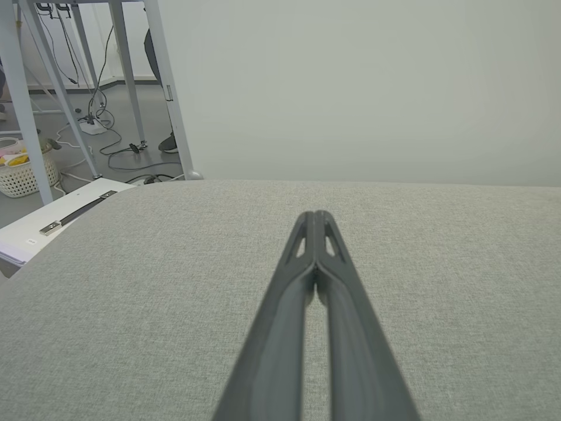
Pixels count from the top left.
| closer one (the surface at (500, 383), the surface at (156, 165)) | the surface at (500, 383) |
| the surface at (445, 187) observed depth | 39cm |
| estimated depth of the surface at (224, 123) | 55cm |
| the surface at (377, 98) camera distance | 50cm |
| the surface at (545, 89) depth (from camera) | 47cm |
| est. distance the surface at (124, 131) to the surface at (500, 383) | 197cm |
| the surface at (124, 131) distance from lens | 173cm |
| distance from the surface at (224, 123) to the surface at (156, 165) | 94cm |
